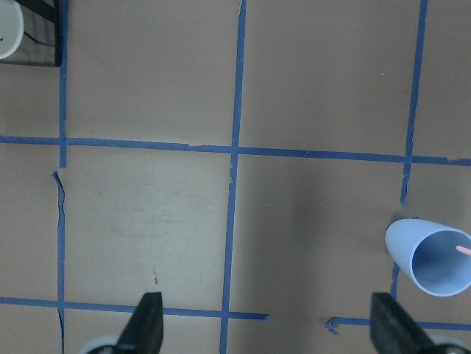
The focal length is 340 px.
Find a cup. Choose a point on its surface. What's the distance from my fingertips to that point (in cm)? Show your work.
Where the fingertips would meet: pixel (263, 301), depth: about 16.0 cm
Cup: pixel (449, 269), depth: about 42.0 cm
Forward = object depth - fingertip depth = 42.0 - 16.0 = 26.0 cm
Right of the fingertips: about 24.9 cm
Down from the fingertips: about 5.5 cm
Straight-line distance = sqrt(forward^2 + right^2 + down^2) = sqrt(26.0^2 + 24.9^2 + 5.5^2) = 36.4 cm
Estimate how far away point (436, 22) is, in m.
0.457
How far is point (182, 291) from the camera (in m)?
0.494
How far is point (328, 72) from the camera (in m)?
0.464
